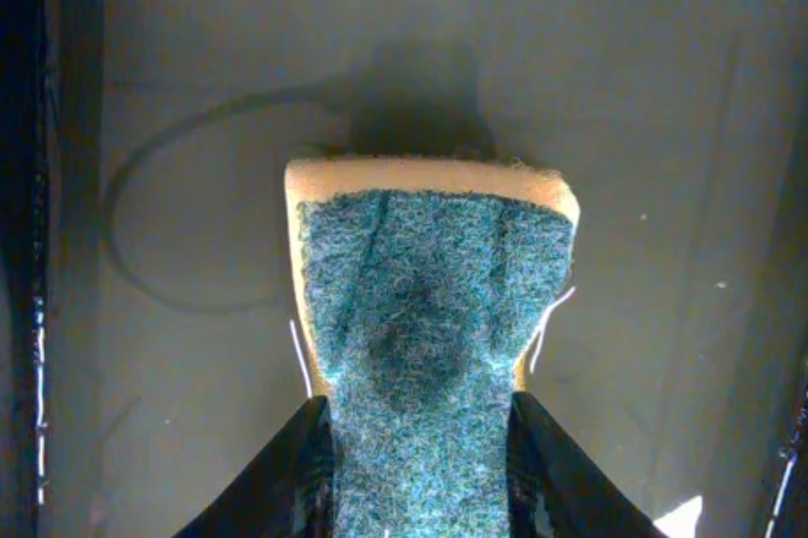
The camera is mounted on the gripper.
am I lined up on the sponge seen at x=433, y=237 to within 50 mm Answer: Yep
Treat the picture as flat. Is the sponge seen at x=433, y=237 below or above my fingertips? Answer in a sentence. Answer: The sponge seen at x=433, y=237 appears above the fingertips in the picture.
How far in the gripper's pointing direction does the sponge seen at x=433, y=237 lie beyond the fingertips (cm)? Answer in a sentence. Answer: Measured along the approach axis, the fingertips are short of the sponge seen at x=433, y=237 by 1.8 cm.
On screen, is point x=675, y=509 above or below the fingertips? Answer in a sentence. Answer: In the picture, point x=675, y=509 is below the fingertips.
